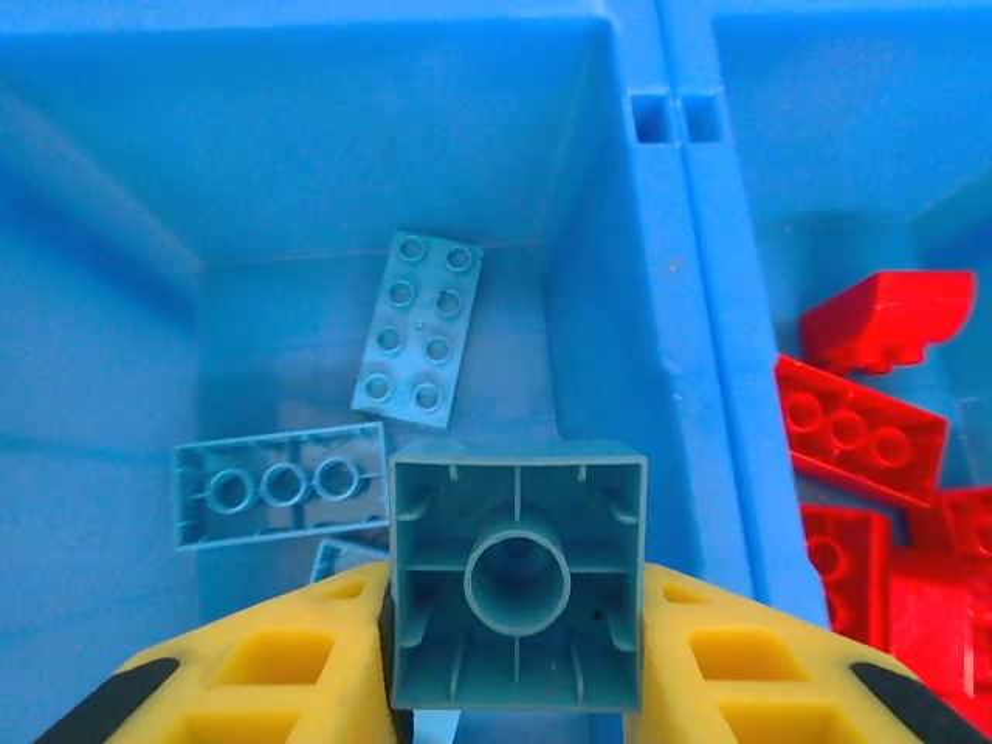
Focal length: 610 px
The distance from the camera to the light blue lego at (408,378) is 8 inches.
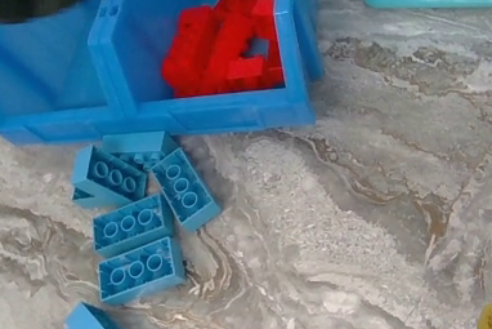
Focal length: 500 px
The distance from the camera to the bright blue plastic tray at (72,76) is 22 inches.
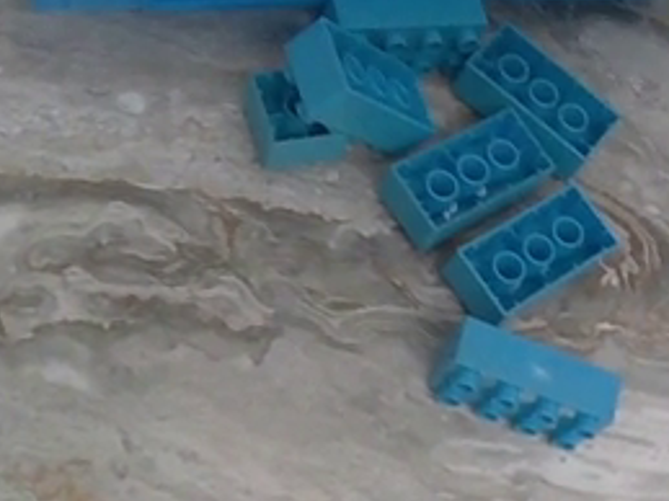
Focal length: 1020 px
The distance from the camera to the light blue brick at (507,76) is 16 inches.
